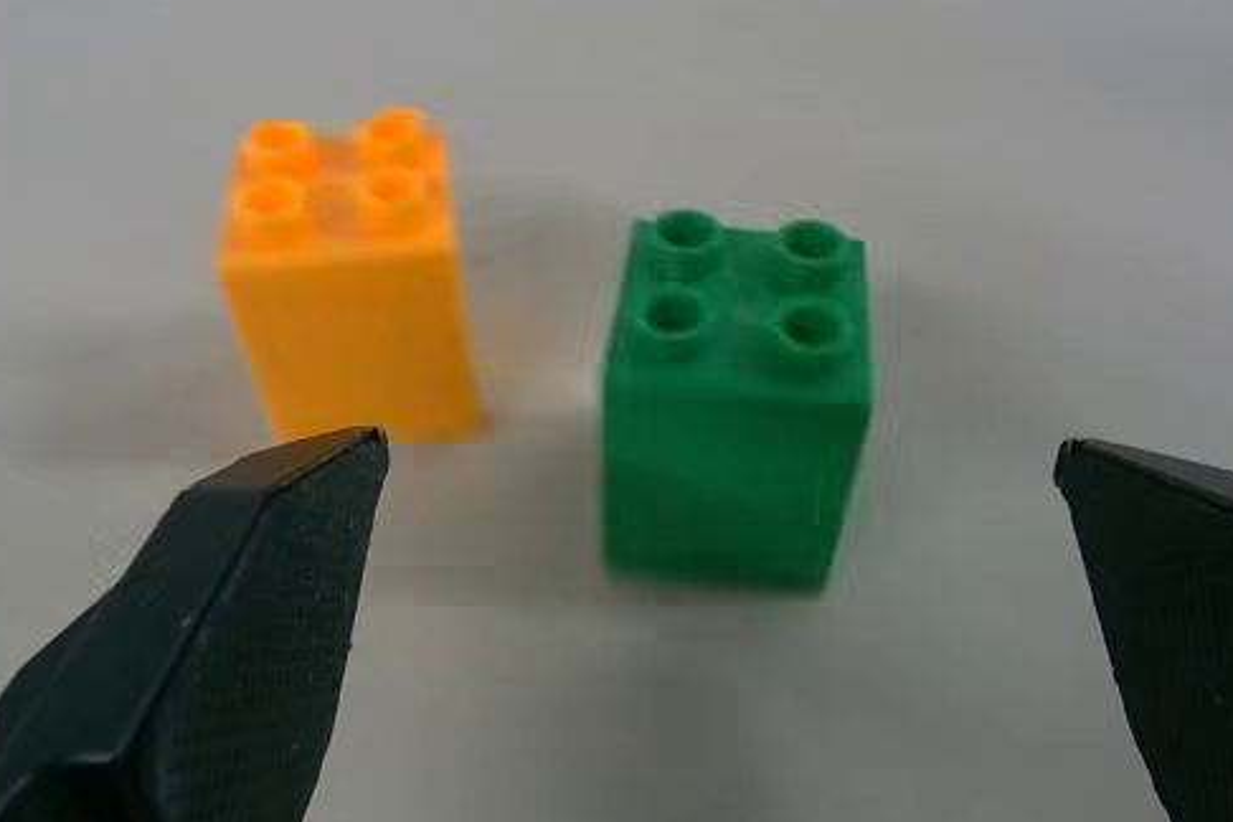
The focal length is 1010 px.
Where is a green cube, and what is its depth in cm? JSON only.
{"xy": [739, 351], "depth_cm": 12.2}
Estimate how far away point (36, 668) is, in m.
0.061
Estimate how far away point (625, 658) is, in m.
0.130
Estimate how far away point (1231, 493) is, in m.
0.078
